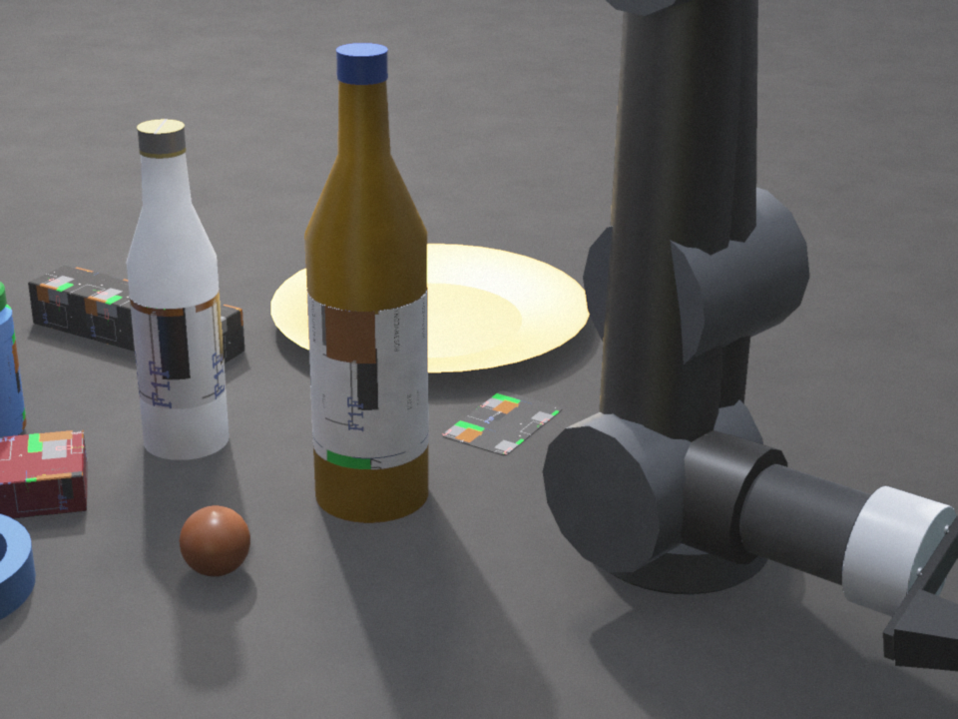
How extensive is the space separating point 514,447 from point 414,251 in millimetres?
212

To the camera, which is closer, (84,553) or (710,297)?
(710,297)

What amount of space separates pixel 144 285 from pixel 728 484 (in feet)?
1.357

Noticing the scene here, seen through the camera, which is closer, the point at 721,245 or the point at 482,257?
the point at 721,245

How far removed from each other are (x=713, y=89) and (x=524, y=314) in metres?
0.491

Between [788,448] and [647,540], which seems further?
[788,448]

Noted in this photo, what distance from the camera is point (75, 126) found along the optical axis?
69.36 inches

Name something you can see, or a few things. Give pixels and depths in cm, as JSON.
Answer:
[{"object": "ball", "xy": [215, 541], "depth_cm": 90.8}]

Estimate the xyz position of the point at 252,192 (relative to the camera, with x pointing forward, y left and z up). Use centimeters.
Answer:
(156.4, 23.2, 17.1)

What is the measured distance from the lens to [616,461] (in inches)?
33.60

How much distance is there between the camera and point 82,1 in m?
2.342

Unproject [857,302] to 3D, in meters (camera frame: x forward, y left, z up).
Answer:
(1.324, -0.329, 0.050)

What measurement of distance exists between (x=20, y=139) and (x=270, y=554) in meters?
0.929

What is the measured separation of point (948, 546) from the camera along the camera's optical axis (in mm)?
803

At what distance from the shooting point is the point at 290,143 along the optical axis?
1.713m

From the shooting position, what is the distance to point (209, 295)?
3.361 feet

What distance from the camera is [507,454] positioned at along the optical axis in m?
1.073

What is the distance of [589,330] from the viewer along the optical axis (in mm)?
1266
